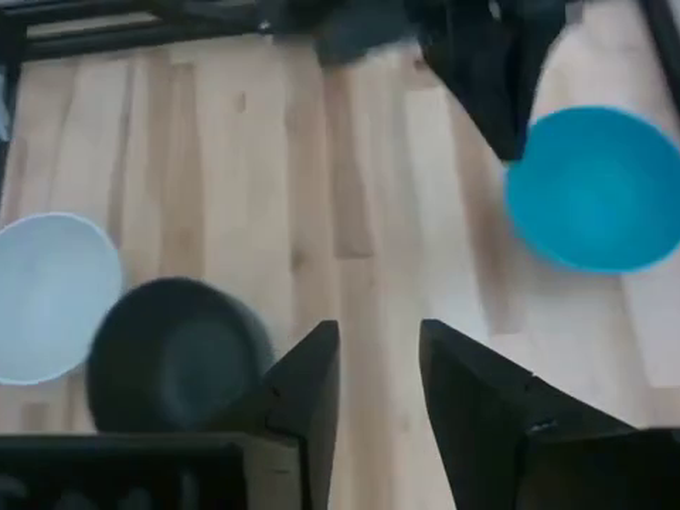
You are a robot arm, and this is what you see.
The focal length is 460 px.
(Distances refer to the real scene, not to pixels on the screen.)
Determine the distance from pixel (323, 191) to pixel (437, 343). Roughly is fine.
Approximately 39 centimetres.
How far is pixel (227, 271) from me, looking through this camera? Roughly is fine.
About 45 centimetres.
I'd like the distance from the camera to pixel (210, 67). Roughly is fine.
Approximately 53 centimetres.
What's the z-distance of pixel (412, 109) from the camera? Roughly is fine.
Somewhere near 49 centimetres.
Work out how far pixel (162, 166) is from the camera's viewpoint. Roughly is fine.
Roughly 49 centimetres from the viewpoint.
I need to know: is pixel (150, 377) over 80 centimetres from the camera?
no
